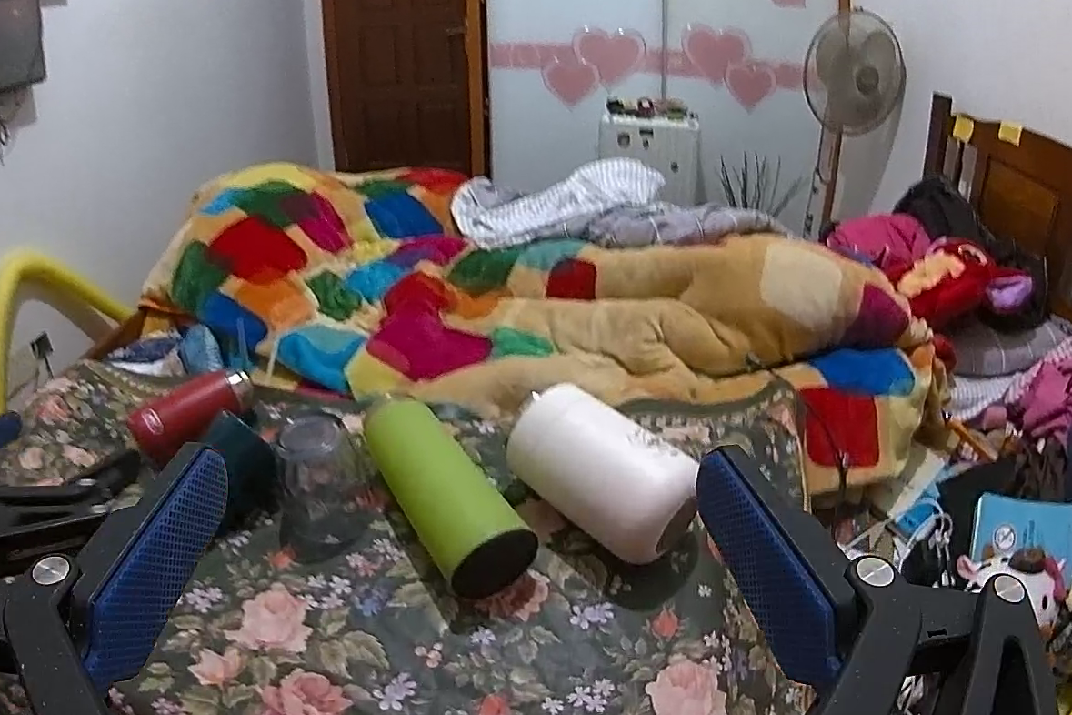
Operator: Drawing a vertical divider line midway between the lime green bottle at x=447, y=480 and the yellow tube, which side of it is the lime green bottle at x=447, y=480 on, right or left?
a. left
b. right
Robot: b
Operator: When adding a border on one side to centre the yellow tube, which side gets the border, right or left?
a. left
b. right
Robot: a
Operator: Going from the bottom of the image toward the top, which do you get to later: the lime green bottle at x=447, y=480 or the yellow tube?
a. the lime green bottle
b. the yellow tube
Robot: b
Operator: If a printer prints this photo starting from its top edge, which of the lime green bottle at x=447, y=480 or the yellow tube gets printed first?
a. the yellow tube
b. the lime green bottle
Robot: a
